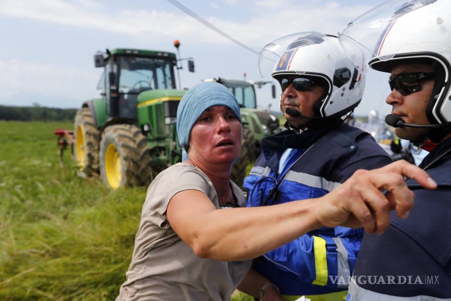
the white motorcycle helmet near (318,69) vs the dark sunglasses near (409,82) farther: the white motorcycle helmet
the headset microphone near (402,123) depth: 107.8 cm
width of the white motorcycle helmet near (318,69): 29.2 cm
the blue head scarf near (199,106) width: 18.1 cm
